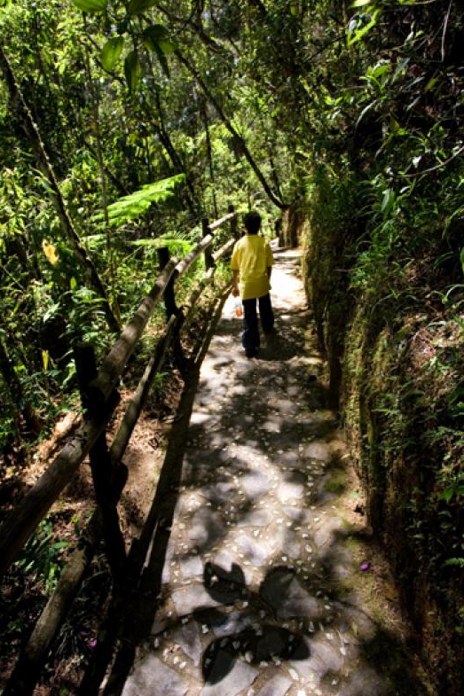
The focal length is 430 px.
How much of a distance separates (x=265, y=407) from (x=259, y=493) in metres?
1.15

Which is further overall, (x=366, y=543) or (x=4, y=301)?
(x=4, y=301)

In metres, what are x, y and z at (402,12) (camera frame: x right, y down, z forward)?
(1.34, -2.64, 3.37)

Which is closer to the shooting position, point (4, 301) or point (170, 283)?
point (4, 301)

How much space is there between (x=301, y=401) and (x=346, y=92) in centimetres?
277

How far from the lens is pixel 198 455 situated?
3707mm

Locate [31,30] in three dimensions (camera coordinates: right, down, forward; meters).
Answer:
(-2.23, -3.54, 4.79)

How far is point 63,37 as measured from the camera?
14.0ft

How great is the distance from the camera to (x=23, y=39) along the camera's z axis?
5152 mm

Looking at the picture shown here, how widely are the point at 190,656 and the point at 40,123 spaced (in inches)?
274

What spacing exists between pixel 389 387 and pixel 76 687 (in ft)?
7.36

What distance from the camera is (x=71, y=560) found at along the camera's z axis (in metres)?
2.15

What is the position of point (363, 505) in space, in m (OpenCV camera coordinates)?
(0.90, 1.08, 2.95)

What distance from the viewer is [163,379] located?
4614 millimetres

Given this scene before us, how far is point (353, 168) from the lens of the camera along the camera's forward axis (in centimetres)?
450

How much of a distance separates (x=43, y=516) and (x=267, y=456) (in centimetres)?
218

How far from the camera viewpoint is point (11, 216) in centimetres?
361

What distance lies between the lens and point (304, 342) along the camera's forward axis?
17.8ft

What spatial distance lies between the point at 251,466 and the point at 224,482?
274 millimetres

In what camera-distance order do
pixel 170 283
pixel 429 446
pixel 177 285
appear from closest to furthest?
pixel 429 446 < pixel 170 283 < pixel 177 285

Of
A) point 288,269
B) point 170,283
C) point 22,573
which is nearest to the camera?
point 22,573

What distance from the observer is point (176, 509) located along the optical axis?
319cm

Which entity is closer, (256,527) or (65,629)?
(65,629)
